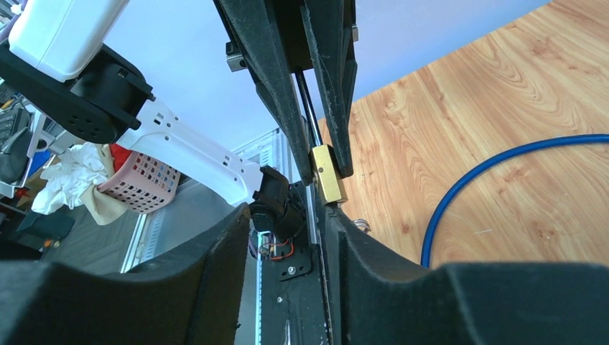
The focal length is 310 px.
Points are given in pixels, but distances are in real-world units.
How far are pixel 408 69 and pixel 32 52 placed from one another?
0.643m

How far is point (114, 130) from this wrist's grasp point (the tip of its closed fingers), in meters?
0.296

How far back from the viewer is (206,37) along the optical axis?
2.036 ft

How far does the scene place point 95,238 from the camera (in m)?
2.998

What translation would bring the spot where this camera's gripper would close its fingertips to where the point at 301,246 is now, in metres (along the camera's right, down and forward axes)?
(0.006, 0.116, 0.401)

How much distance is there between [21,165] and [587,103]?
901 millimetres

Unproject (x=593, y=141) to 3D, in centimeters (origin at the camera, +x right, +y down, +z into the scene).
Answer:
(38.5, -3.9, 40.4)

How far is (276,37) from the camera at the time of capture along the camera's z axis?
0.429ft

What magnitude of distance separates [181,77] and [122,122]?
1.218ft

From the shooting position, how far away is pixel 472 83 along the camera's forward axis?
1.850ft

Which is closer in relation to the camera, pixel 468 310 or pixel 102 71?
pixel 468 310

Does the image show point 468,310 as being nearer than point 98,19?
Yes

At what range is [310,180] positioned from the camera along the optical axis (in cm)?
14.4

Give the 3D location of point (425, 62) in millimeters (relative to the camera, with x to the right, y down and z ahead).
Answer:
(271, -237, 672)

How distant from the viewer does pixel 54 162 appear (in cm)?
76.2

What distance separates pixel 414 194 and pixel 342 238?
1.436 feet

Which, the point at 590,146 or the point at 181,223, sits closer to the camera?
the point at 590,146

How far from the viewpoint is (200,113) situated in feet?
2.509

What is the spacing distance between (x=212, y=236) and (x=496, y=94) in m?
0.578

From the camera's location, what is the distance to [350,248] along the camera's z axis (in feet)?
0.294

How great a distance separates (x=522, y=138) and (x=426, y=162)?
13.9 cm

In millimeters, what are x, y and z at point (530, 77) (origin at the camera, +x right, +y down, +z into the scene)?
(380, -155, 508)

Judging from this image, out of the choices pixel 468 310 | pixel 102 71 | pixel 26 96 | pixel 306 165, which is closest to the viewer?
pixel 468 310

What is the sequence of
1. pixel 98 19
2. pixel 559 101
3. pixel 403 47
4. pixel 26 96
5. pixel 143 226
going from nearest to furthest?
pixel 98 19 → pixel 26 96 → pixel 559 101 → pixel 403 47 → pixel 143 226

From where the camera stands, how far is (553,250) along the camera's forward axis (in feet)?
1.193

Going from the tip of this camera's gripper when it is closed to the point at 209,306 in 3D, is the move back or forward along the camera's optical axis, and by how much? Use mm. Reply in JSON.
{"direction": "back", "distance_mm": 71}

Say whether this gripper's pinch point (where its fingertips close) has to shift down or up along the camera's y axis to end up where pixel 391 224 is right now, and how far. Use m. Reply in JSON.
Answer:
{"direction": "down", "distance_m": 0.066}
